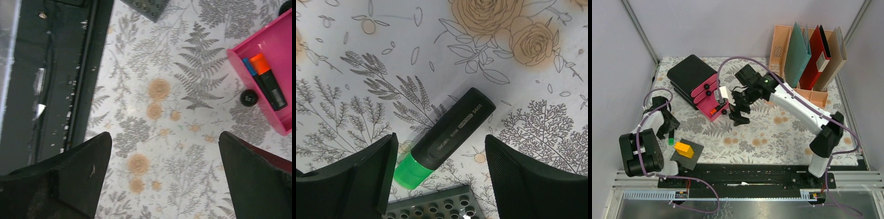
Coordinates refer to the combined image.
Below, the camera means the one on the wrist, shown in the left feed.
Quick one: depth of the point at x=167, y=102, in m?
Roughly 0.363 m.
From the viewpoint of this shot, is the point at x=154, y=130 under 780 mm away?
yes
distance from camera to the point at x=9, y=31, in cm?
The depth is 38.0 cm.
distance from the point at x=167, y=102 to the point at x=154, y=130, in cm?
Looks like 5.8 cm.
